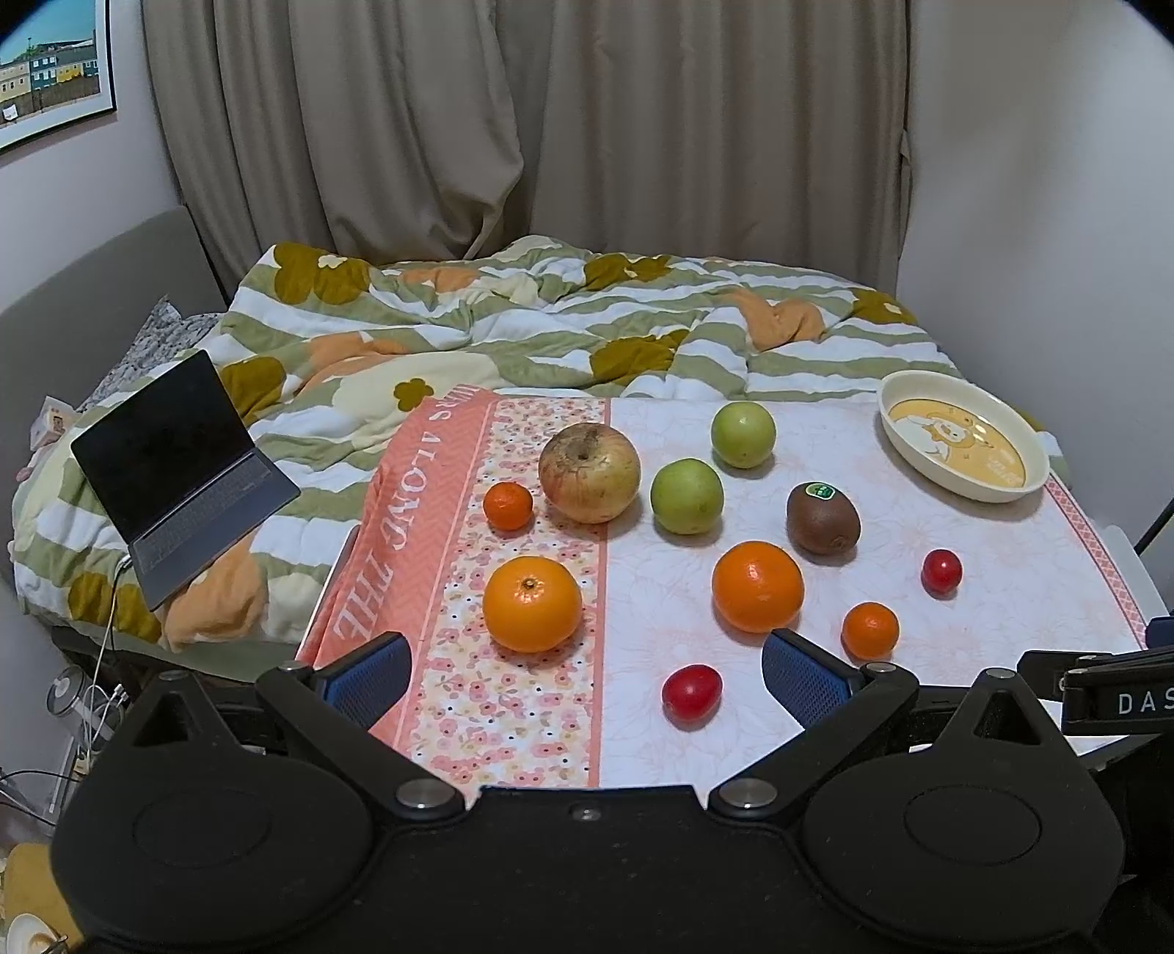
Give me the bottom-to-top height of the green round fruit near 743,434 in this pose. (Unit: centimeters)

It stands 4.5 centimetres high.

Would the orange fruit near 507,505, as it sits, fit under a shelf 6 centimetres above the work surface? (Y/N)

Y.

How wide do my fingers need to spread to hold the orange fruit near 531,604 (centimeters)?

Around 5.7 centimetres, I'd say.

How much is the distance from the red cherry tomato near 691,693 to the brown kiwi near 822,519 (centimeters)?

Approximately 15.7 centimetres.

